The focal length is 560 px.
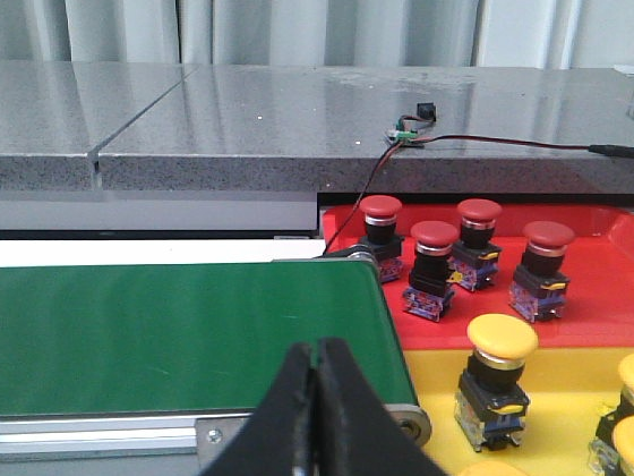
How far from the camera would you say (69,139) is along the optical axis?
1.935ft

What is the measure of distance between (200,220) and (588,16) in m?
0.962

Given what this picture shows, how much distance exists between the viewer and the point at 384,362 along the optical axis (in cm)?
30.7

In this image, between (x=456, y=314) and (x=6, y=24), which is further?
(x=6, y=24)

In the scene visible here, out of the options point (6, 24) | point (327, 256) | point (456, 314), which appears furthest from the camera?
point (6, 24)

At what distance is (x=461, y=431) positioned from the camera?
352 millimetres

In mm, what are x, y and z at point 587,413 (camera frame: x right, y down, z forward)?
(176, 114, 368)

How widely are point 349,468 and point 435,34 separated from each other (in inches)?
48.32

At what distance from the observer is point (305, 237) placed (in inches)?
24.02

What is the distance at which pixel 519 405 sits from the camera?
0.320 m

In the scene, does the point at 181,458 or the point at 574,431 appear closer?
the point at 181,458

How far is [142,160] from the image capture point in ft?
1.801

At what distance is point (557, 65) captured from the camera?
1.176m

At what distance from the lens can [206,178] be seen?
0.559 m

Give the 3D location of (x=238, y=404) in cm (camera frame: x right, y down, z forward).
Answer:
(-3.9, 8.2, 27.7)

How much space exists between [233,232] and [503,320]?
34.7 centimetres

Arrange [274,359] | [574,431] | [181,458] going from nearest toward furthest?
[181,458] < [274,359] < [574,431]

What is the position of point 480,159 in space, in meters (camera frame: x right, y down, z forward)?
(0.164, -0.079, 0.560)

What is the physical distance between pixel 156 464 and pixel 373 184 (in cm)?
35.8

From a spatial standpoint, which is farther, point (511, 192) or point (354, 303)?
point (511, 192)

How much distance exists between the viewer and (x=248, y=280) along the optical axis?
1.261ft

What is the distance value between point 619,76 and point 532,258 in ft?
2.608

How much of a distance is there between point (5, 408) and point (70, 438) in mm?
36
